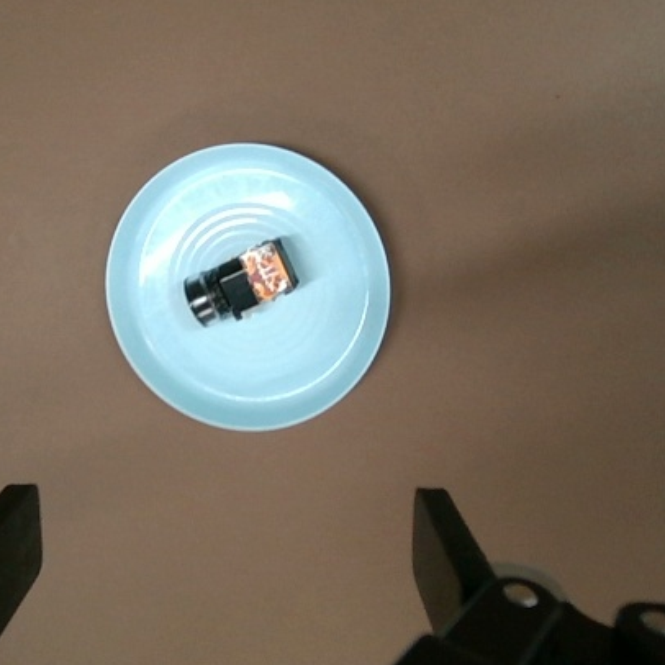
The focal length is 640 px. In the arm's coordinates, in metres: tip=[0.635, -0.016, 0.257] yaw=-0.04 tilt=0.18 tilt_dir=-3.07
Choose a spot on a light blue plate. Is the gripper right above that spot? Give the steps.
Light blue plate: pixel (264, 372)
Going straight down, the gripper lands at: (321, 335)
Offset right in the picture ≈ -0.039 m
Offset up in the picture ≈ -0.026 m
Picture right, in the arm's axes = (cos(yaw), sin(yaw)) = (cos(-0.04), sin(-0.04)) = (0.999, -0.040)
Picture up, in the arm's axes = (-sin(yaw), cos(yaw)) = (0.040, 0.999)
Move = offset right · picture right + offset up · picture up = -0.039 · (0.999, -0.040) + (-0.026) · (0.040, 0.999) = (-0.040, -0.024) m
New position = tip + move = (0.635, -0.016) + (-0.040, -0.024) = (0.595, -0.040) m
Distance to move = √((-0.040)² + (-0.024)²) = 0.047 m
Lined up (within 0.02 m)? 0.047 ≥ 0.02, so no
